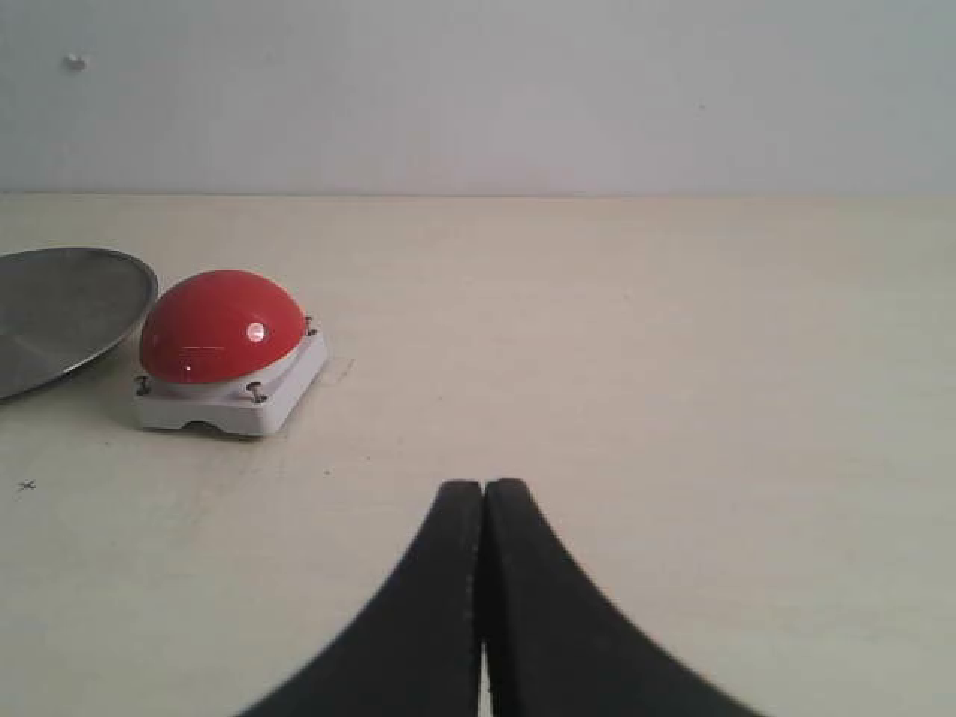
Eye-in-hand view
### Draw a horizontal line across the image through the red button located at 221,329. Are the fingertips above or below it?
Below

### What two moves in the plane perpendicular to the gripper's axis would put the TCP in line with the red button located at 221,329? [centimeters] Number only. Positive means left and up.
[13.5, -6.5]

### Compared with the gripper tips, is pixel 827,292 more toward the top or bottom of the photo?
Top

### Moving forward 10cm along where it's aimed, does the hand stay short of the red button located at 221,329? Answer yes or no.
Yes

